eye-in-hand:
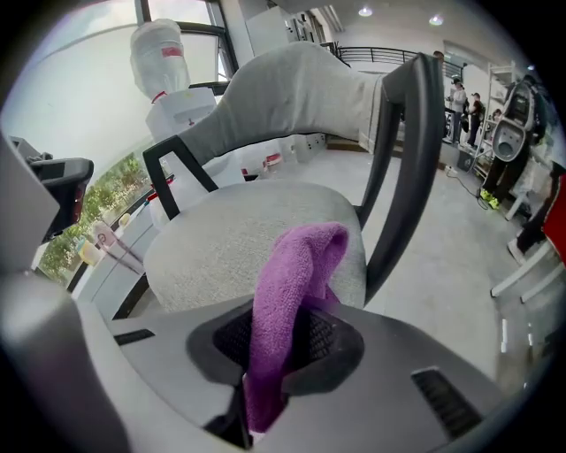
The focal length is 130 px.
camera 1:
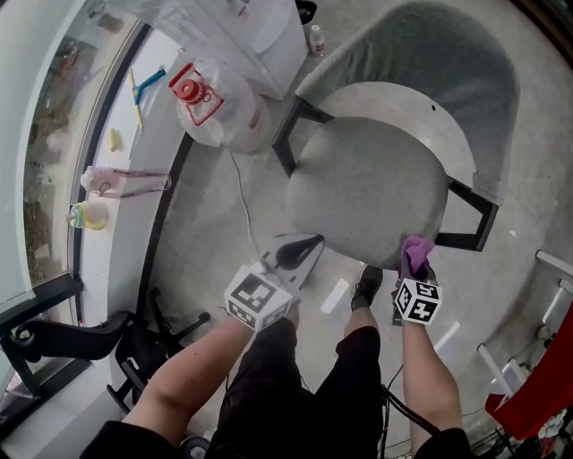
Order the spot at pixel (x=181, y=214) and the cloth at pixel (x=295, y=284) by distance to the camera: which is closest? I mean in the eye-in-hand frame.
The cloth at pixel (x=295, y=284), it seems.
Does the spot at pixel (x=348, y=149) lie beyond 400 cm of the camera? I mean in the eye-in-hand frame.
No.
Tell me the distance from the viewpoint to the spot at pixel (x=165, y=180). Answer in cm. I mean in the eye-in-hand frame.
Roughly 28.4 cm from the viewpoint.
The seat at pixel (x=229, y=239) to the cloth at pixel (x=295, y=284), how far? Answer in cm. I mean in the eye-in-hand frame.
Around 16.4 cm.
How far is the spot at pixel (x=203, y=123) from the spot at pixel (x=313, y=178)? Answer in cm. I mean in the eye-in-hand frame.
Close to 109.3 cm.
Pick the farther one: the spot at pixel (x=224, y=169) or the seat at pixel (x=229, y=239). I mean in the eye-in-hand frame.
That would be the spot at pixel (x=224, y=169).
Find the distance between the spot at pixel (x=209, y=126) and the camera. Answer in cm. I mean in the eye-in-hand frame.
Around 31.3 cm.
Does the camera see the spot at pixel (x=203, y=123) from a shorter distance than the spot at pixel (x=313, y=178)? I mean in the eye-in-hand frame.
Yes.
